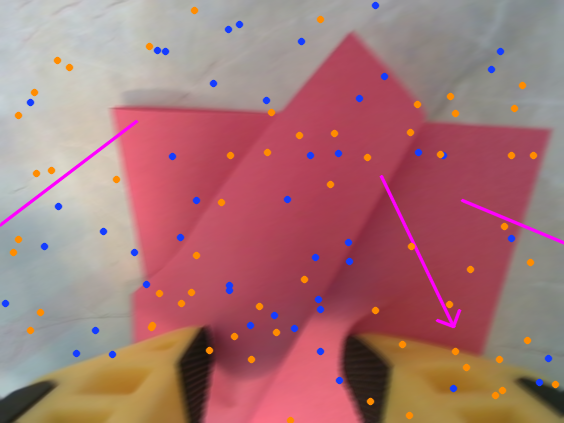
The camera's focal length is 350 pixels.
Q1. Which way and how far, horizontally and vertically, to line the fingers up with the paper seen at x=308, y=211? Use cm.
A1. 1 centimeter right, then 4 centimeters up

